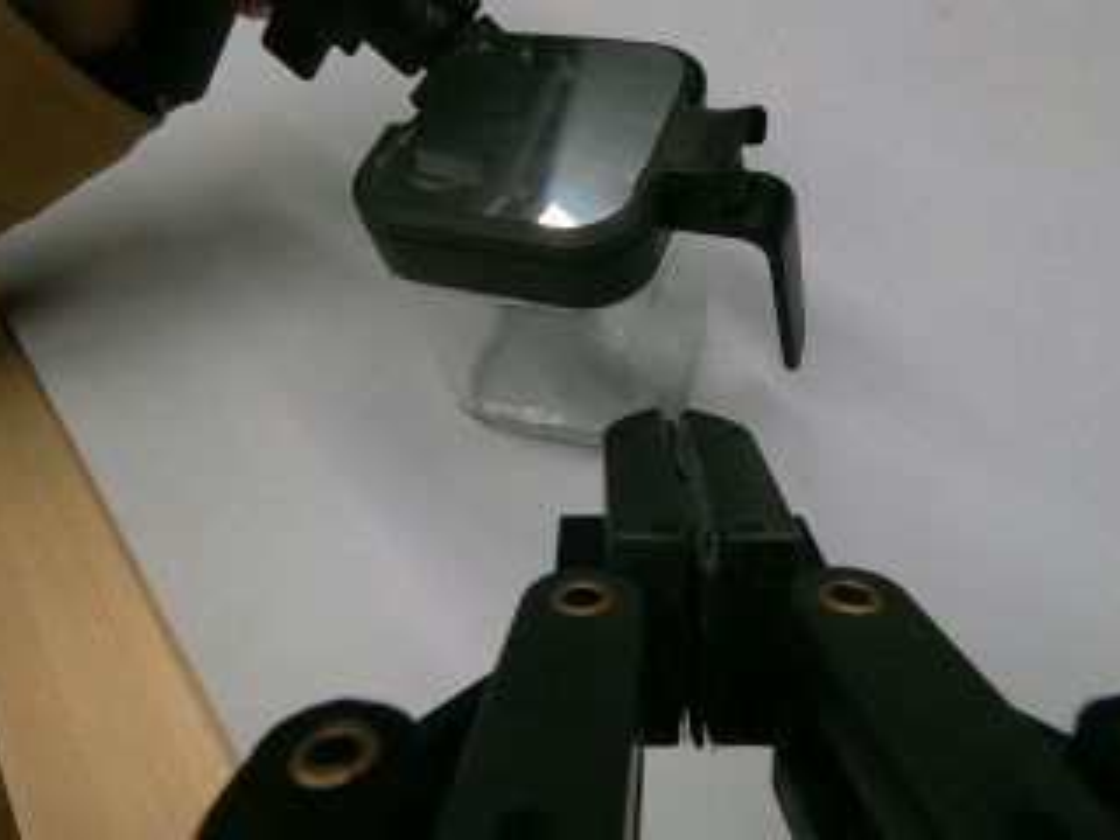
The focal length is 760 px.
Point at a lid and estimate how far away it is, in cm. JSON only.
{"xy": [561, 159], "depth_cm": 16.9}
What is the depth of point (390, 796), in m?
0.051
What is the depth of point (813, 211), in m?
0.276
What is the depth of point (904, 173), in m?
0.281
